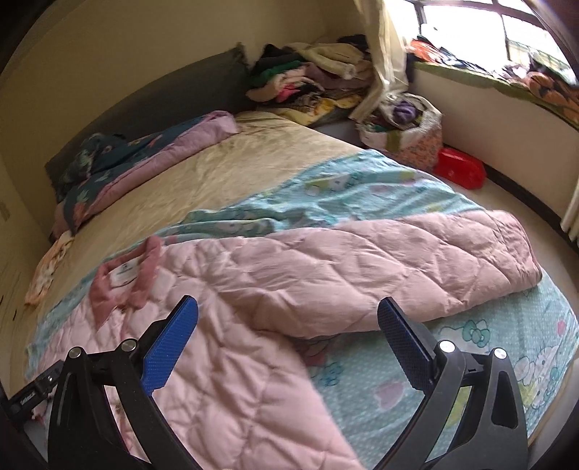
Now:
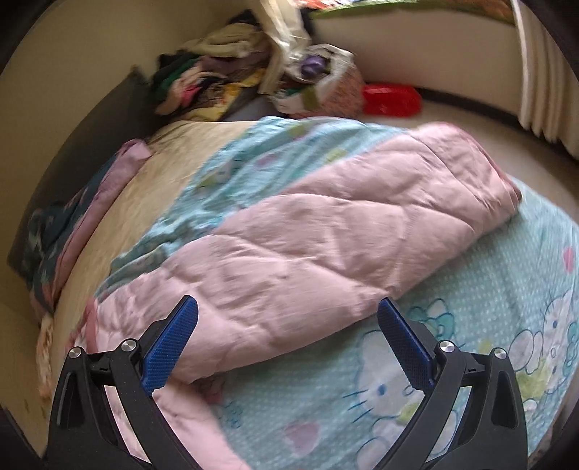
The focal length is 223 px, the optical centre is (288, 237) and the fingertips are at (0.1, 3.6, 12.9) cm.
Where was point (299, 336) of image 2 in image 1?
[414, 314]
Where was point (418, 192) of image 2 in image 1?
[487, 252]
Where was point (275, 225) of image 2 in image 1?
[399, 241]
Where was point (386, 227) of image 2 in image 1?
[468, 266]
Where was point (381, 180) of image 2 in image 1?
[469, 238]
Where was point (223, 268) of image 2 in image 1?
[357, 257]
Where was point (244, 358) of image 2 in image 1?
[371, 324]
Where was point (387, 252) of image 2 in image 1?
[467, 280]
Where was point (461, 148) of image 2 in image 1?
[516, 234]
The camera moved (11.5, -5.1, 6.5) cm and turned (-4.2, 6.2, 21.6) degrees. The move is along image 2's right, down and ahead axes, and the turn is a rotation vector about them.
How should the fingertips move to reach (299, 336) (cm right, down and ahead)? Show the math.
Match in image 1: (414, 314)
Lens distortion: too large to triangulate
Estimated depth ≈ 13.8 cm
Right of the camera ≈ 0.8 cm
Down from the camera ≈ 6.6 cm
From the fingertips = (right, down, depth) − fingertips = (0.8, 6.6, 13.8) − (0.1, 3.6, 12.9) = (0.7, 3.0, 0.9) cm
Would the fingertips close on that exact spot? no
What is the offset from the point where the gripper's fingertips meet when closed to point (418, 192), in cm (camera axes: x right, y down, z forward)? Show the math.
Match in image 1: (487, 252)
Lens distortion: too large to triangulate
Estimated depth ≈ 16.0 cm
Right of the camera ≈ 10.9 cm
Down from the camera ≈ -3.7 cm
From the fingertips = (right, down, depth) − fingertips = (10.9, -3.7, 16.0) − (0.1, 3.6, 12.9) = (10.8, -7.3, 3.1) cm
Would the fingertips close on that exact spot? no
